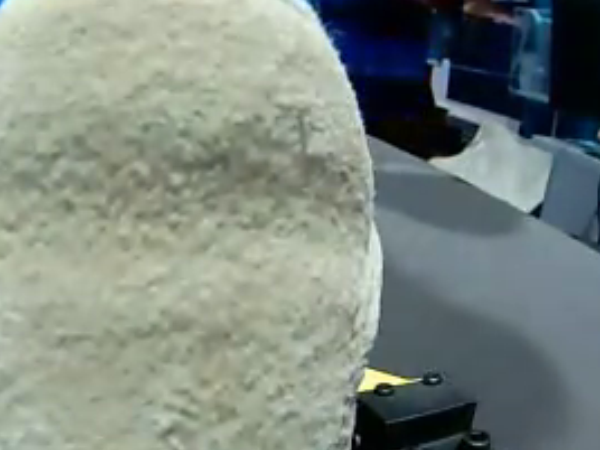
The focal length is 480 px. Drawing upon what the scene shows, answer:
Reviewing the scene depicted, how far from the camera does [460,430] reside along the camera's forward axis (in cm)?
8.2

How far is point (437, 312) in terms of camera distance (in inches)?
8.98

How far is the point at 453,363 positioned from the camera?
190mm

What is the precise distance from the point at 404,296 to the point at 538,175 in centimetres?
187.5

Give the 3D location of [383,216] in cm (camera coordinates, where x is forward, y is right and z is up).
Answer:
(34.6, 6.2, 0.6)

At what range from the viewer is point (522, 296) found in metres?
0.254

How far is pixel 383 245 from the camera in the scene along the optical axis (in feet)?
0.972

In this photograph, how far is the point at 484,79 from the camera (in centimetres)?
410.6

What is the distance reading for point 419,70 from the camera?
306.0 cm

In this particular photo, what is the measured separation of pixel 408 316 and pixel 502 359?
0.052m

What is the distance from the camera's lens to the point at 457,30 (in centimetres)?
428.5

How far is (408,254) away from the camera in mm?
288

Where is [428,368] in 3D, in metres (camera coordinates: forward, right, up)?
(0.186, 0.056, -0.058)

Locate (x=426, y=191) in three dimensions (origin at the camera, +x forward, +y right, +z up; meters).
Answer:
(0.419, 0.116, 0.028)
